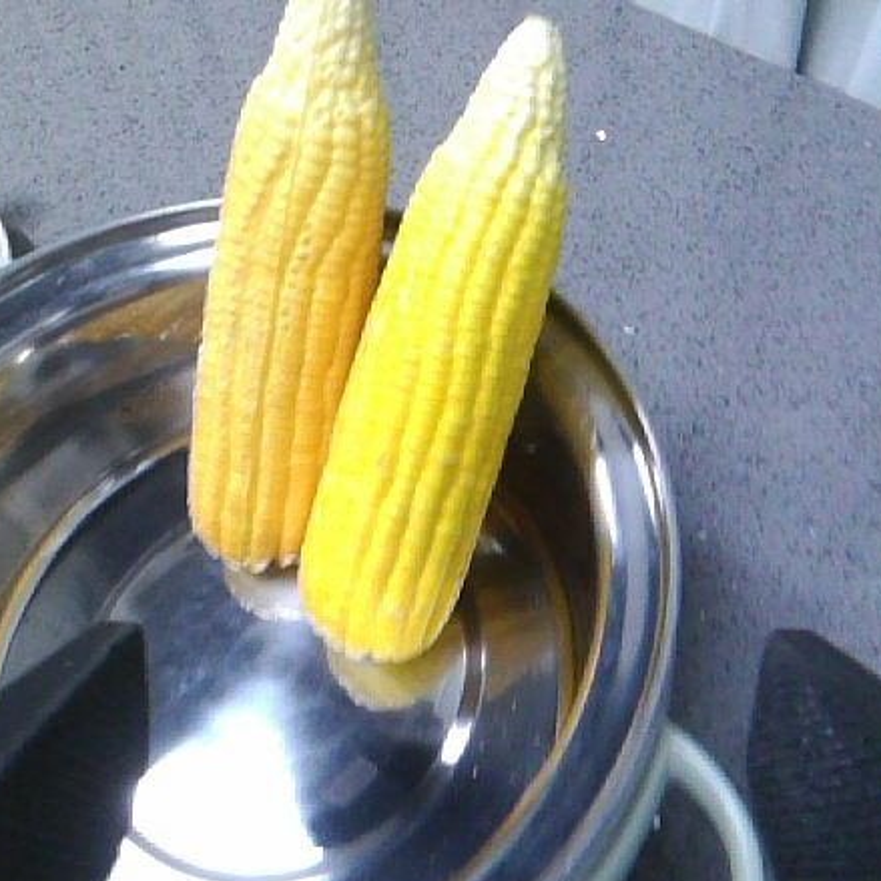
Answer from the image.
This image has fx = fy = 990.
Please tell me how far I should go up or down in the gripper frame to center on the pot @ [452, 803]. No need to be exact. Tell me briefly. Move the gripper 5 inches down.
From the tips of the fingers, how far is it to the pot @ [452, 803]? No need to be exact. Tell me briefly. approx 8 inches
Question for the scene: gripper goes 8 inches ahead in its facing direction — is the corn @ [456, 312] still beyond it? no
